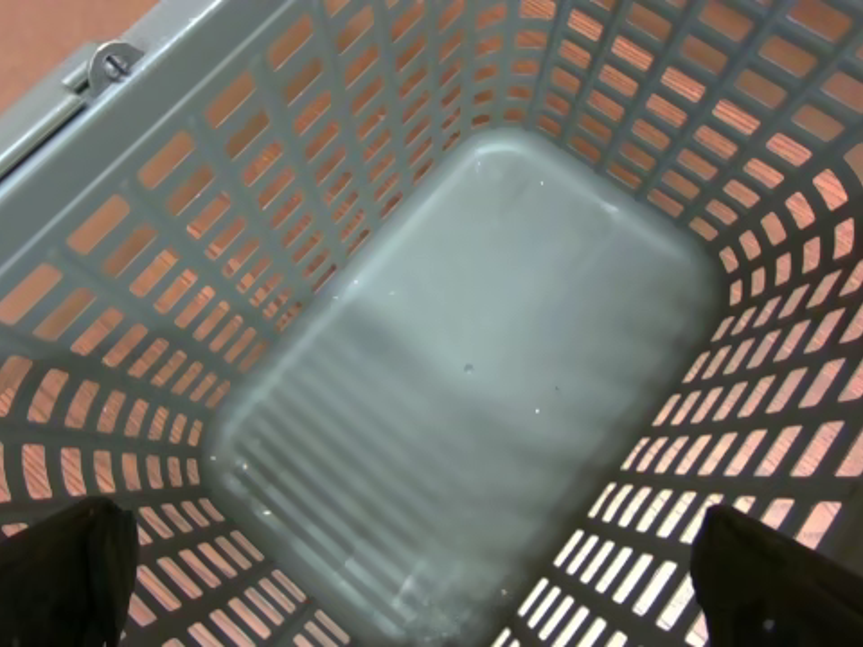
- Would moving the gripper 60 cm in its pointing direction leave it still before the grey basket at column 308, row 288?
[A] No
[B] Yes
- A
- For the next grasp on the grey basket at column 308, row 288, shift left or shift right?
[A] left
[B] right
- A
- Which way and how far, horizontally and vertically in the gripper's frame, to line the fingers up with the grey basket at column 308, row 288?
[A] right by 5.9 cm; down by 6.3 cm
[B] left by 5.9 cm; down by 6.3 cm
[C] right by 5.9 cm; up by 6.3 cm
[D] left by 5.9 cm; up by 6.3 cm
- B
